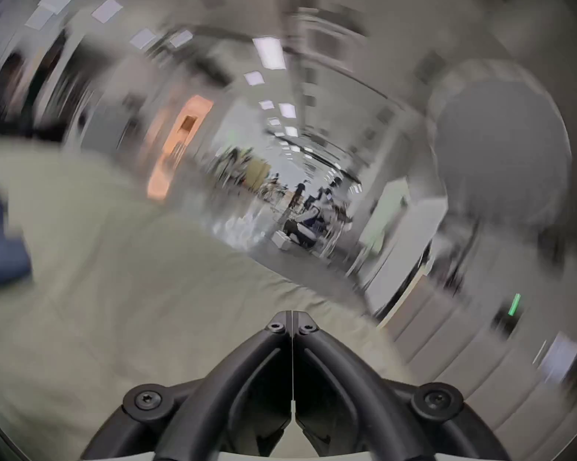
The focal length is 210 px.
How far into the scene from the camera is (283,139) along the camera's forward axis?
4875 mm

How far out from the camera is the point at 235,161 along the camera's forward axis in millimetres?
4962

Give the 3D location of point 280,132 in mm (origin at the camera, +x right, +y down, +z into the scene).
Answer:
(-206, -2412, 4818)

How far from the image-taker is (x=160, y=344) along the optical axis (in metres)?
0.314

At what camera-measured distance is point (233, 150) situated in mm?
4903

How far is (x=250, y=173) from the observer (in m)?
4.979

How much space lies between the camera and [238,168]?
16.355ft

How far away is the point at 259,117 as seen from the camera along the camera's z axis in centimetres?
461.4

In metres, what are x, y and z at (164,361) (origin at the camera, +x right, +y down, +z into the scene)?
(-0.225, 0.238, 0.290)

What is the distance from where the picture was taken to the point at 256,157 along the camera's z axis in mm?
4980

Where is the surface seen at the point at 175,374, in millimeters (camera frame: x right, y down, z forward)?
(-202, 258, 283)

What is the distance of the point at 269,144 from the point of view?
4.885m
